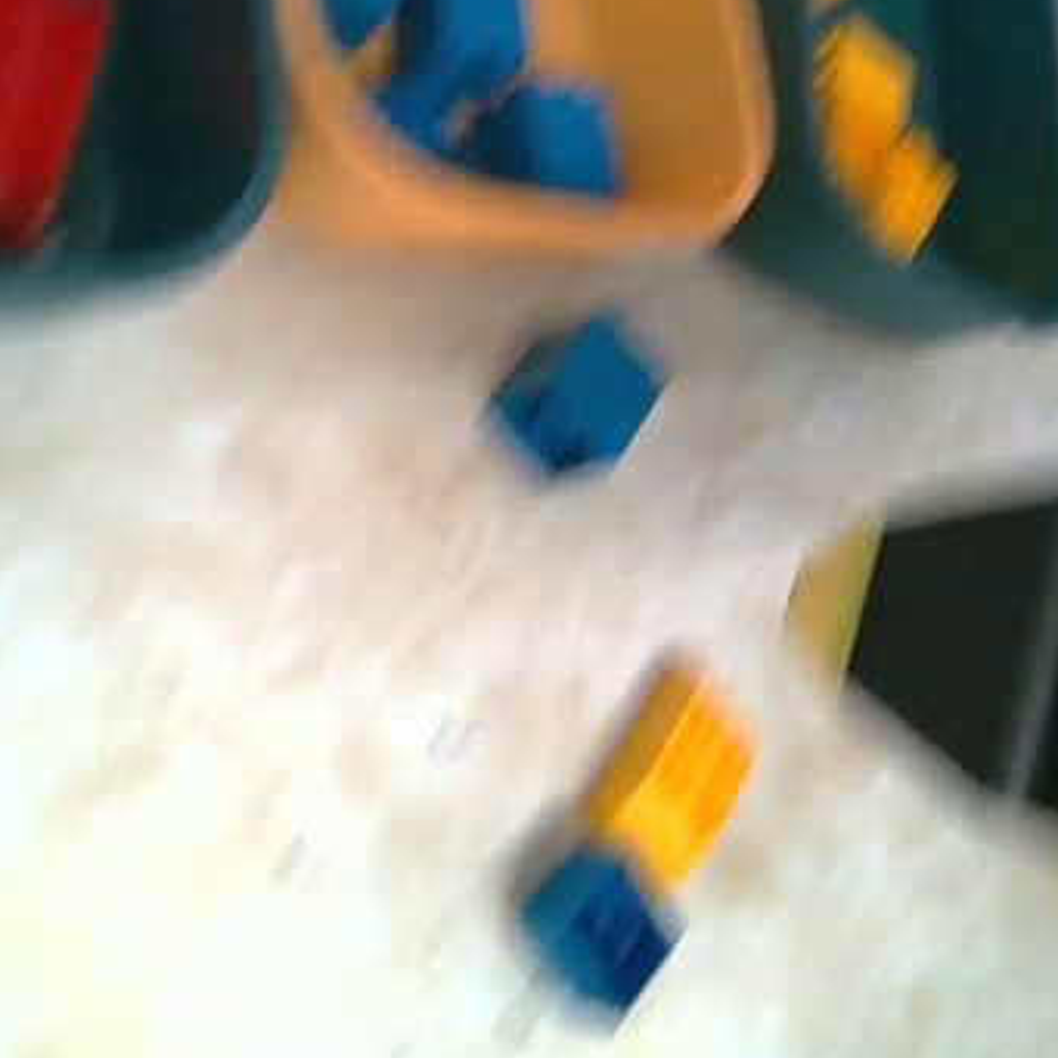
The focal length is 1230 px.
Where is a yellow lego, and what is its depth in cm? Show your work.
Position in the image: (671, 783)
Edges: (633, 851), (721, 701)
Apparent size = √((721 - 633)² + (851 - 701)²) = 174 px
Actual size ≈ 5.3 cm
Depth = focal length × actual size / apparent size = 1230 × 5.3 / 174 = 37.5 cm
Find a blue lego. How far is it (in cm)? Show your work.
Position in the image: (575, 401)
Edges: (522, 449), (636, 349)
Apparent size = √((636 - 522)² + (449 - 349)²) = 152 px
Actual size ≈ 4.5 cm
Depth = focal length × actual size / apparent size = 1230 × 4.5 / 152 = 36.4 cm
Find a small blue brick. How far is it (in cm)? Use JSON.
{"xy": [460, 29], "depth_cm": 35.0}
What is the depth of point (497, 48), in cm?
35.7
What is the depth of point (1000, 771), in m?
0.195
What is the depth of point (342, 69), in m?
0.361
